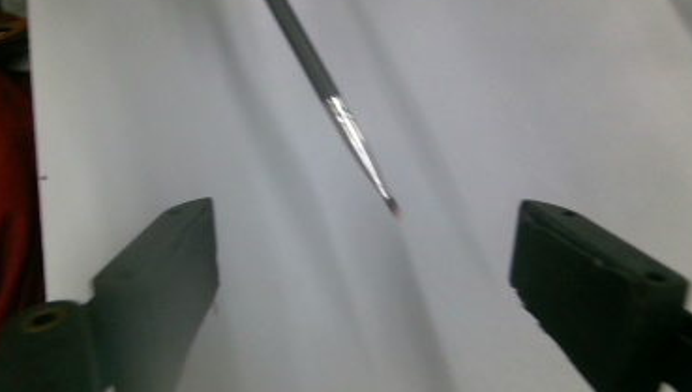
Checking: how far is the spot at pixel [233, 119] from my camera right now?
1) 0.80 metres
2) 0.38 metres
3) 0.18 metres
4) 1.71 metres
Answer: 3)
Which has the larger distance to the camera, the spot at pixel [398, 316] or the spot at pixel [209, 276]?
1) the spot at pixel [209, 276]
2) the spot at pixel [398, 316]
Answer: 2)
Give me the depth of the spot at pixel [162, 229].
1) 0.05 metres
2) 0.08 metres
Answer: 2)
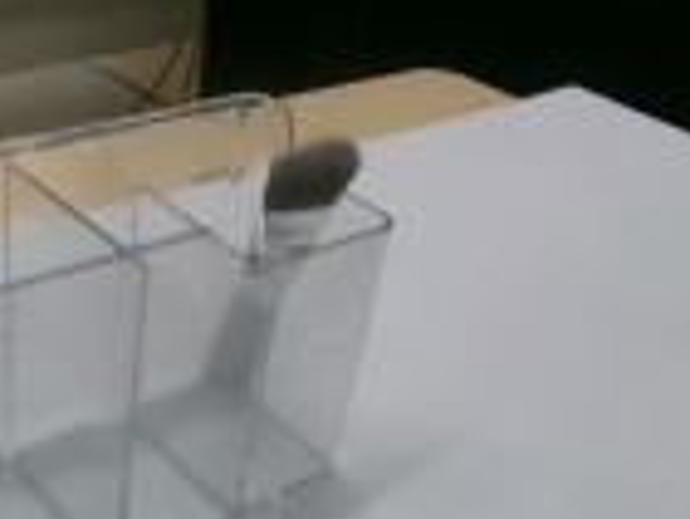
Checking: how far is the spot at pixel [36, 301] from my camera right now?
1) 0.10 metres
2) 0.20 metres
3) 0.05 metres
4) 0.40 metres
Answer: 2)
Which has the larger distance to the camera, the spot at pixel [149, 188] or the spot at pixel [124, 325]?
1) the spot at pixel [124, 325]
2) the spot at pixel [149, 188]
Answer: 2)
Give me the depth of the spot at pixel [325, 364].
1) 0.46 metres
2) 0.18 metres
3) 0.29 metres
Answer: 3)
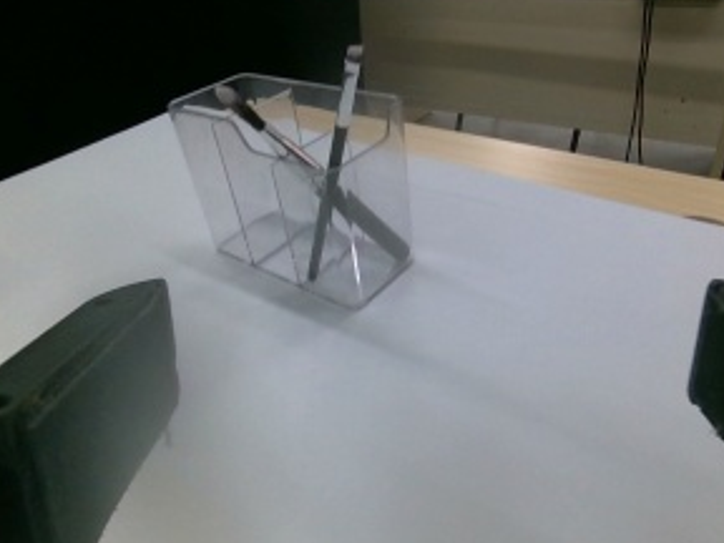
Checking: how far is the spot at pixel [255, 426] from my camera right now?
1) 0.52 metres
2) 0.25 metres
Answer: 2)
Which has the larger distance to the camera, the spot at pixel [421, 28] or the spot at pixel [657, 21]?
1) the spot at pixel [657, 21]
2) the spot at pixel [421, 28]
Answer: 2)
Give me the depth of the spot at pixel [325, 282].
1) 0.56 metres
2) 0.30 metres
3) 0.16 metres
Answer: 2)
